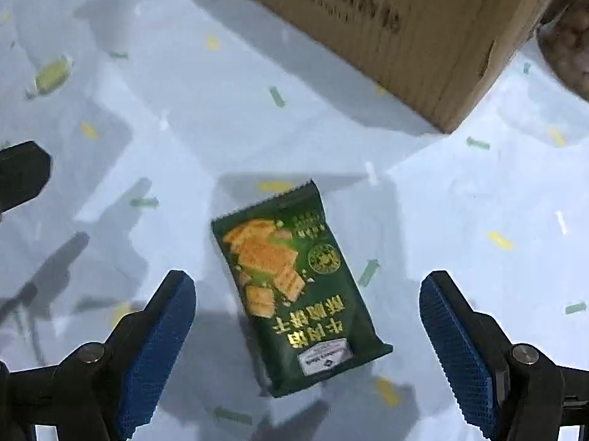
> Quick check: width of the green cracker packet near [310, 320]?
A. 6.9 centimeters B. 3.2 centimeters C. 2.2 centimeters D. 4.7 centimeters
D
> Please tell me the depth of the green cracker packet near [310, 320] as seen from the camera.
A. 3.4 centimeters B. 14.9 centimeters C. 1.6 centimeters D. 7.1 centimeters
B
